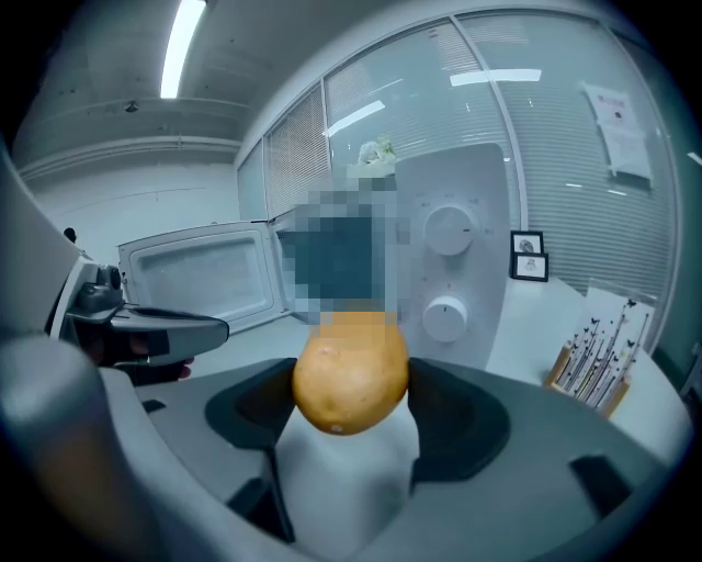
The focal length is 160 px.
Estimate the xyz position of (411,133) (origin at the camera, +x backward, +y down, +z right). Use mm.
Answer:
(-670, -762, 319)

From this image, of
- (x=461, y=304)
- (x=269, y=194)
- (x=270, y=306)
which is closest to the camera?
(x=461, y=304)

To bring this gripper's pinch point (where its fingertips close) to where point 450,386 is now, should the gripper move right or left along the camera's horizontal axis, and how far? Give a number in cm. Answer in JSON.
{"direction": "right", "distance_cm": 4.6}

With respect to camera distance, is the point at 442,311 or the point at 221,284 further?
the point at 221,284

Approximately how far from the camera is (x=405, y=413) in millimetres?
147

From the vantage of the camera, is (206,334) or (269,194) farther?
(269,194)

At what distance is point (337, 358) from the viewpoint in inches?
2.80

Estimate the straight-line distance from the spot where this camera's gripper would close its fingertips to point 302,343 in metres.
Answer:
0.227

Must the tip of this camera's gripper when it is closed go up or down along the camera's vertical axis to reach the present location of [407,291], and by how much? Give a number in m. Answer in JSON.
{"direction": "up", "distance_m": 0.041}

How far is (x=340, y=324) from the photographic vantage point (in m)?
0.091

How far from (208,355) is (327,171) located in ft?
4.088

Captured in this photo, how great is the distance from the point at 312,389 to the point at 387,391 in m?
0.035

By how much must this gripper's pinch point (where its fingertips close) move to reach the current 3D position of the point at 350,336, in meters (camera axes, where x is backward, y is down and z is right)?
(0.024, -0.024, 0.007)

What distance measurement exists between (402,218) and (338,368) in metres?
0.136

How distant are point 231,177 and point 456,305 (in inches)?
137.52

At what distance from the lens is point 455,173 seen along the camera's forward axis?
105 millimetres

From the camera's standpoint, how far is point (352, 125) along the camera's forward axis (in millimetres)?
851

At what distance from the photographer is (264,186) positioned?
5.511 ft

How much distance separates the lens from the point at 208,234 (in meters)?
0.280

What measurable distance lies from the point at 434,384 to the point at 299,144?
1734 mm

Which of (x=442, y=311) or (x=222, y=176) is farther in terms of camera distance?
(x=222, y=176)

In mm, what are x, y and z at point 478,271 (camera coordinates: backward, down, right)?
(-113, -6, 102)

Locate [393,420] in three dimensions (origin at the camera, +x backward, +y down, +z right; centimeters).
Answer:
(-14.0, 14.9, 4.5)

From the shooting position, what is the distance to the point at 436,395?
5.9 cm

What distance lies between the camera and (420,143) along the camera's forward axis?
2.176ft

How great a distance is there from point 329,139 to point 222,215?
233.7cm

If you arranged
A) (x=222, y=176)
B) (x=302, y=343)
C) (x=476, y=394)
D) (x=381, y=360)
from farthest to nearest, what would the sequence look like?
(x=222, y=176), (x=302, y=343), (x=381, y=360), (x=476, y=394)
